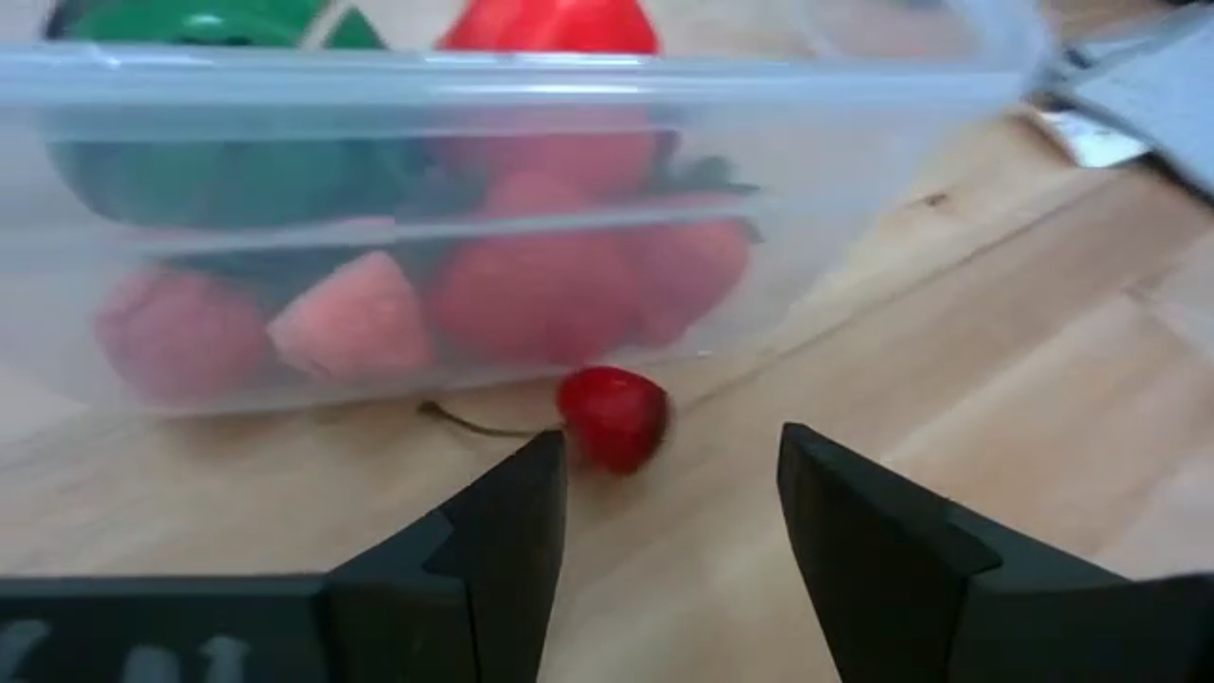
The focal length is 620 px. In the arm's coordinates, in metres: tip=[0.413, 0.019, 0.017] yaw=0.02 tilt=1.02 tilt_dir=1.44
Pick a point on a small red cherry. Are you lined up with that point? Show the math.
Small red cherry: at (615, 418)
Where the gripper would land if lowered vertically: (635, 507)
Error right in the picture ~ -0.009 m
Error up in the picture ~ 0.010 m
Picture right, in the arm's axes = (cos(yaw), sin(yaw)) = (cos(0.02), sin(0.02)) = (1.000, 0.020)
Picture up, in the arm's axes = (-sin(yaw), cos(yaw)) = (-0.020, 1.000)
Move = error right * picture right + error up * picture up = -0.009 * (1.000, 0.020) + 0.010 * (-0.020, 1.000) = (-0.009, 0.010) m
New position = tip + move = (0.413, 0.019) + (-0.009, 0.010) = (0.404, 0.029) m
Distance to move = sqrt((-0.009)**2 + 0.010**2) = 0.013 m
Lined up (within 0.02 m)? 0.013 < 0.02, so yes
